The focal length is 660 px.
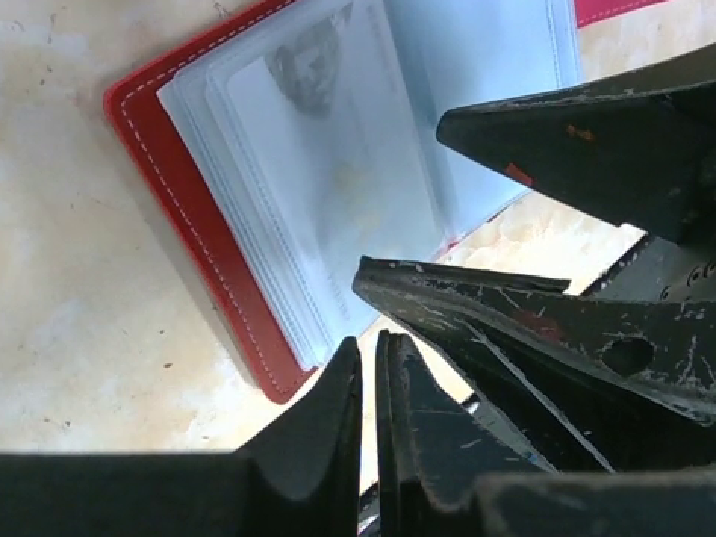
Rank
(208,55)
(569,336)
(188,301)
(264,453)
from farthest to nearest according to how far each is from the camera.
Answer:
(188,301)
(208,55)
(569,336)
(264,453)

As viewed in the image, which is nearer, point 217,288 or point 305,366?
point 217,288

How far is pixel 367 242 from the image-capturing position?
0.20 m

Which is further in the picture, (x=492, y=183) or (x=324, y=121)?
(x=492, y=183)

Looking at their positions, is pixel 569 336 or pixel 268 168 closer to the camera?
pixel 569 336

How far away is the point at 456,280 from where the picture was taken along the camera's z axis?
6.01 inches

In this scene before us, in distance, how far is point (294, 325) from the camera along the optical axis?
19.3 cm

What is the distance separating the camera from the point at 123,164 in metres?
0.15

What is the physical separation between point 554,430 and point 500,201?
10.0 cm

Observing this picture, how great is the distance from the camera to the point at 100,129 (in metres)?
0.15

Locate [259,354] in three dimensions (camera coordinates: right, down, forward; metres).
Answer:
(-0.028, 0.025, 0.191)

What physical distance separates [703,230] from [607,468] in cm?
7.2

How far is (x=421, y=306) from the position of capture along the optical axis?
15.8 cm

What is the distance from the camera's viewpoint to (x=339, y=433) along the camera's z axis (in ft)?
0.32

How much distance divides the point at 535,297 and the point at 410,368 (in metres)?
0.03

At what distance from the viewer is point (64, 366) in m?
0.16

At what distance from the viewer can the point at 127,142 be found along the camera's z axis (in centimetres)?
14.9

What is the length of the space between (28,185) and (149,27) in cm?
4.3

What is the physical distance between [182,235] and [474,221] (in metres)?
0.11

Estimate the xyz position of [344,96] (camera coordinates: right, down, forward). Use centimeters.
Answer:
(-0.4, -4.7, 17.7)

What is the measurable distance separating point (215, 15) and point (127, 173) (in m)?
0.04

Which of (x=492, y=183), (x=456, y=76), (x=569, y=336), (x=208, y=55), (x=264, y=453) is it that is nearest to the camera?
(x=264, y=453)

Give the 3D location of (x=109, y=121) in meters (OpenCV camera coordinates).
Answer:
(-0.055, -0.033, 0.147)
